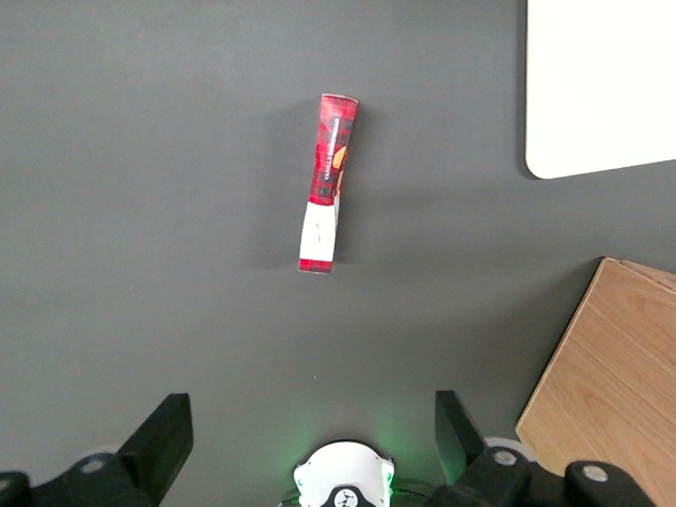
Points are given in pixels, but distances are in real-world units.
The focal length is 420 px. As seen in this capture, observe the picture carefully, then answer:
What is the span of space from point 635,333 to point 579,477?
565 millimetres

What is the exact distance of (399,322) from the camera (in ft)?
2.15

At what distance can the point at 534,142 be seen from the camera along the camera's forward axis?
563 mm

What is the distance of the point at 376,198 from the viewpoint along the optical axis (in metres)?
0.58

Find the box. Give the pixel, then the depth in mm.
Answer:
[326,182], 474 mm

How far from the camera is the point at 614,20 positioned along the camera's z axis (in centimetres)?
51.6

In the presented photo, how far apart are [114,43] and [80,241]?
10.48 inches

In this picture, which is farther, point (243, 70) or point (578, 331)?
point (578, 331)

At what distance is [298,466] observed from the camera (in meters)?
0.76

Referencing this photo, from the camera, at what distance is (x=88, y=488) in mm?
94

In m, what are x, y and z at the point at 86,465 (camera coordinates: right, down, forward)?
(-0.062, 0.052, 0.102)

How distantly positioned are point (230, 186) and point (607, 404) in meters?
0.59

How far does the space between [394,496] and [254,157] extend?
0.66 meters

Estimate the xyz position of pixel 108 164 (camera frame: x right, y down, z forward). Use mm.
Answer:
(-301, -117, 548)

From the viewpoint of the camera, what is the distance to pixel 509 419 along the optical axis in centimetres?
73.6

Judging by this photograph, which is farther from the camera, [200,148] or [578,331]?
[578,331]

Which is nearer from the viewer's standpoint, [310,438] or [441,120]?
[441,120]

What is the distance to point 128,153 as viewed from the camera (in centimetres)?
54.5
